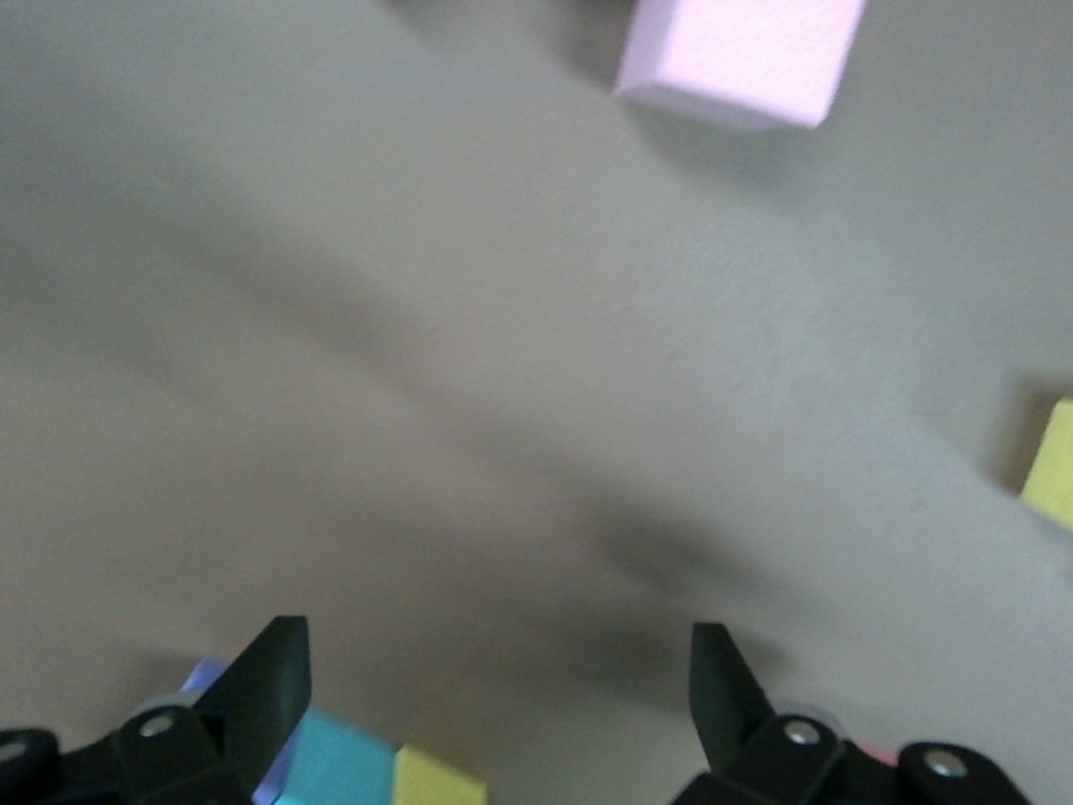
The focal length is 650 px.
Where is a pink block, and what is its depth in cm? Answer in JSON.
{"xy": [750, 66], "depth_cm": 20.7}
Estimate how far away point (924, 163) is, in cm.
28.8
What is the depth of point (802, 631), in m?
0.371
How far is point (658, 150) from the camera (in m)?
0.274
